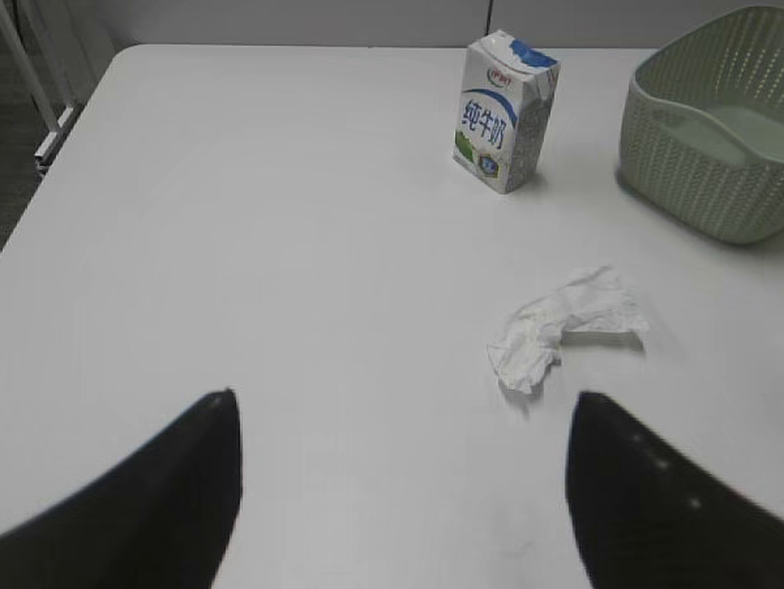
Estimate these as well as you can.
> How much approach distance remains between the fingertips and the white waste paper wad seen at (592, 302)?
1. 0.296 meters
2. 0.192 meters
1.
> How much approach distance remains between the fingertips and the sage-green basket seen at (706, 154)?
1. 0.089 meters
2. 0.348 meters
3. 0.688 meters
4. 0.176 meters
2.
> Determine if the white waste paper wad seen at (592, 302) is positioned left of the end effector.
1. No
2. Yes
1.
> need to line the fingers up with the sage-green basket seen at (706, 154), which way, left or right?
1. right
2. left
1.
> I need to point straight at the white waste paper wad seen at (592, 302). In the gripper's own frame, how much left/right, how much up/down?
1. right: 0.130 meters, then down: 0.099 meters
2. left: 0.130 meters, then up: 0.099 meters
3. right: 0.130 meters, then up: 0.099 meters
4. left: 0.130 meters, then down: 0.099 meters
1.
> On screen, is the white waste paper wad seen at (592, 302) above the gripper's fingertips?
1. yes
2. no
1.
